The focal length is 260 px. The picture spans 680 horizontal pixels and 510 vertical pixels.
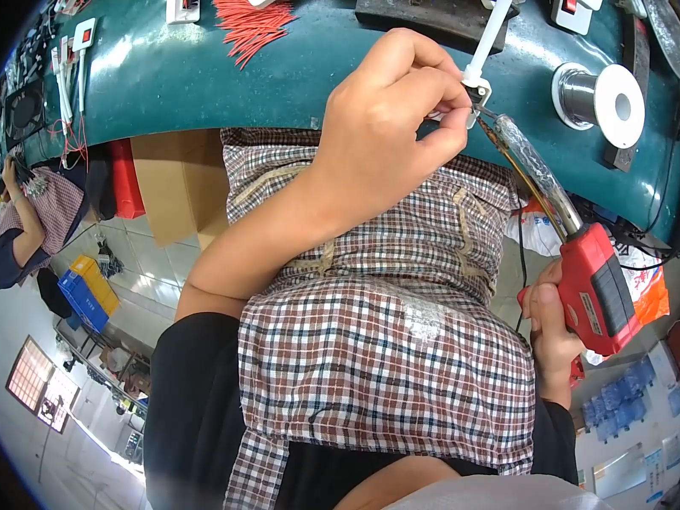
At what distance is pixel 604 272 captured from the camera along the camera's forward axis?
87 millimetres

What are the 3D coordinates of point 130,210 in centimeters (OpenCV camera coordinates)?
(-65.9, -13.4, 61.5)

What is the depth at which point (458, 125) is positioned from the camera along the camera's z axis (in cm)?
13.8

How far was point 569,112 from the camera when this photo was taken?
5.26 inches

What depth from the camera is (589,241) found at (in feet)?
0.30

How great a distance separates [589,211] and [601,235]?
0.37m

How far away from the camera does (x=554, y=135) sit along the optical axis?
15.8cm

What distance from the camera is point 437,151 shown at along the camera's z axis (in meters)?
0.14

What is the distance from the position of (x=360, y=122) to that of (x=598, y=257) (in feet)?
0.48

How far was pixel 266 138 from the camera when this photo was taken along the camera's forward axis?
304 mm

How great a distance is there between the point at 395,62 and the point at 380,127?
0.136 feet

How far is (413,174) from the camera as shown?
14.4 centimetres

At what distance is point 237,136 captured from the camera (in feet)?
1.09

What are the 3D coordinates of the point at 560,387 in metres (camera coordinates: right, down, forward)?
(0.241, 0.151, 0.184)

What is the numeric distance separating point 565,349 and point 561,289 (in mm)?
55

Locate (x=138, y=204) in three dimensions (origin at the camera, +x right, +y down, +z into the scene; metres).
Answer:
(-0.583, -0.140, 0.577)
